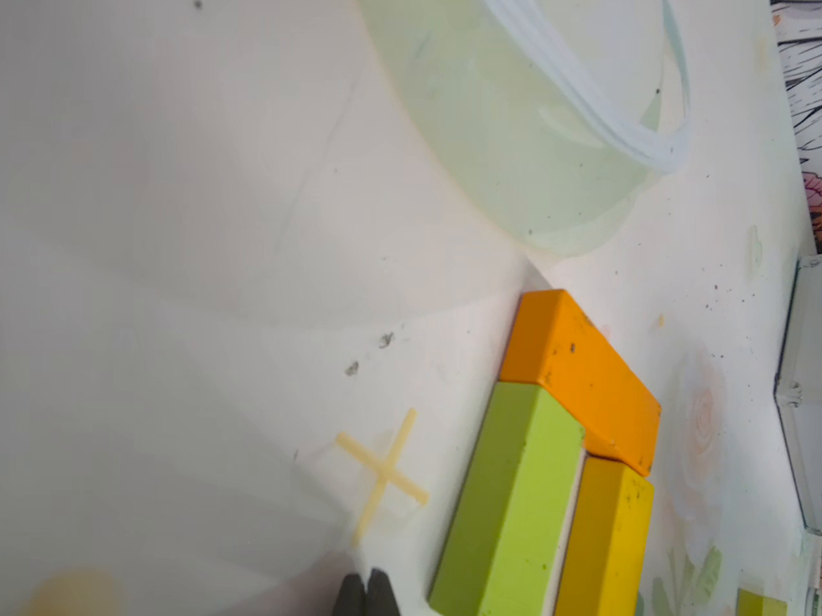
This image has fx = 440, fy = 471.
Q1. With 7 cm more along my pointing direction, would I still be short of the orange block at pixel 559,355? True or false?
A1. False

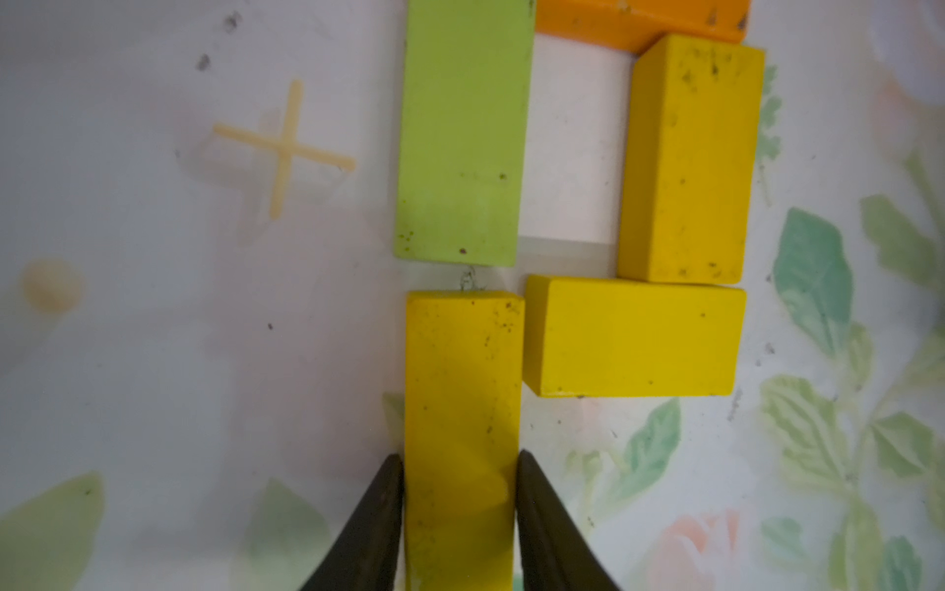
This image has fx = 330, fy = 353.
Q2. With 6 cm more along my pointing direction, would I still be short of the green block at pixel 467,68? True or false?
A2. False

